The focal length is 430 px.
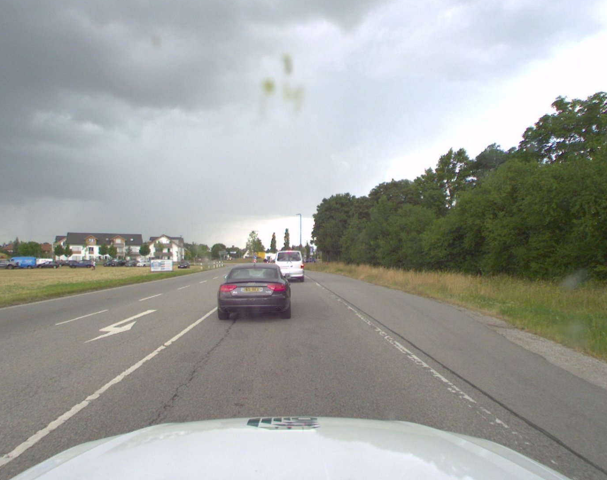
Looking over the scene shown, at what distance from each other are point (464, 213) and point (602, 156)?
7355 mm

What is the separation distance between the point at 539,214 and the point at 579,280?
4837mm

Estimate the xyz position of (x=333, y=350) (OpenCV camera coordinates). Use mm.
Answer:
(459, 1792, 7021)

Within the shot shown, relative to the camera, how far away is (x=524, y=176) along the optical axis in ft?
81.5

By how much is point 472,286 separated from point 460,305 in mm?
3524

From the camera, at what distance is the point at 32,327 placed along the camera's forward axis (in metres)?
9.68

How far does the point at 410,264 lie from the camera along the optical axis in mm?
34753

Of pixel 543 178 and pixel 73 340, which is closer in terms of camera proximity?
pixel 73 340

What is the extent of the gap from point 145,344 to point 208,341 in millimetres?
1127

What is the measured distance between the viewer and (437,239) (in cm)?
2960

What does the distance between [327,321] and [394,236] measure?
31943 mm

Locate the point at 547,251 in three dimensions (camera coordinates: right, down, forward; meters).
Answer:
(11.63, 0.59, 21.54)

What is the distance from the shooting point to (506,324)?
10926mm

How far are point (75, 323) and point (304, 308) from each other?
615cm

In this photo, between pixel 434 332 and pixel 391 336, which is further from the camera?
pixel 434 332

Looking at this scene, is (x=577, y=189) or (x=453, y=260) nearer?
(x=577, y=189)

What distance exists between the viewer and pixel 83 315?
11.8 meters

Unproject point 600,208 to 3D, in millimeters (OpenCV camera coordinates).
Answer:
(10810, -1120, 16632)

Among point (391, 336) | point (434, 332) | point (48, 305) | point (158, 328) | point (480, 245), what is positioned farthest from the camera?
point (480, 245)

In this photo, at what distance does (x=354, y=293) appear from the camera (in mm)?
17965

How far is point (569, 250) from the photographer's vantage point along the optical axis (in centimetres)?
1886

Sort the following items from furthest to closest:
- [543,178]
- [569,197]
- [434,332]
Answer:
1. [543,178]
2. [569,197]
3. [434,332]

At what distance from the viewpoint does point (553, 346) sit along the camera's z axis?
8.11 m
